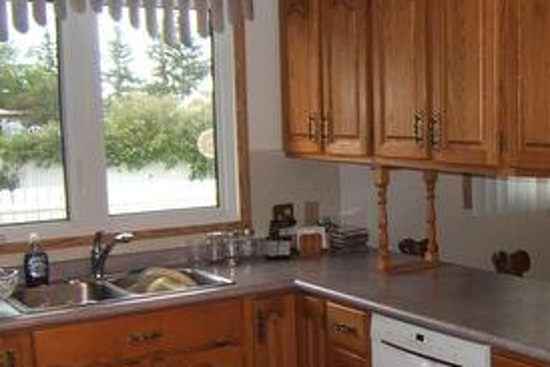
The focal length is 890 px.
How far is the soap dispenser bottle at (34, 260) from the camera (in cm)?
347.9
